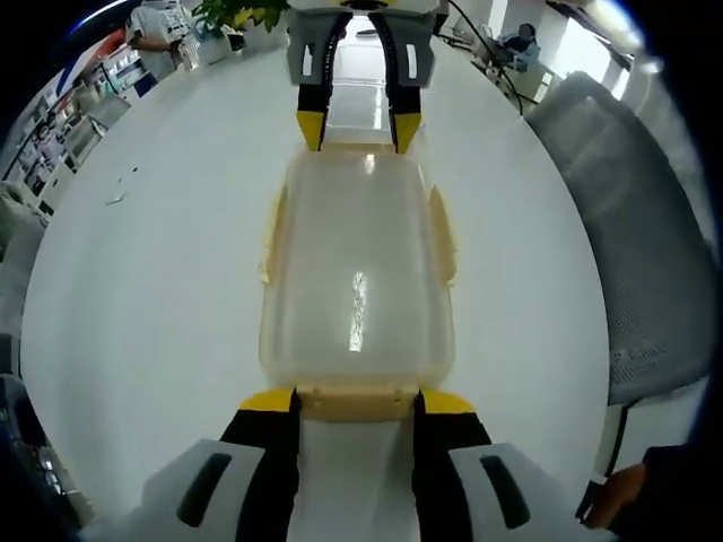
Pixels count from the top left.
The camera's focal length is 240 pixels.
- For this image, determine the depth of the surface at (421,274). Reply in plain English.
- Depth: 13.9 centimeters.
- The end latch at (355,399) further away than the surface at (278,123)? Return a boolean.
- false
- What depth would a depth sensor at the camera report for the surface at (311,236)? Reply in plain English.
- It's about 14.6 centimeters away.
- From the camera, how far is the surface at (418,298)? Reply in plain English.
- I'd say 13.5 centimeters.
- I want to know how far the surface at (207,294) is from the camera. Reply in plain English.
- 13.9 centimeters.
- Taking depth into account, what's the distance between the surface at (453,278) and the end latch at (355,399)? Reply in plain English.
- approx 9.3 centimeters
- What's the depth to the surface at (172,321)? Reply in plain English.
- The camera is 13.1 centimeters from the surface at (172,321).
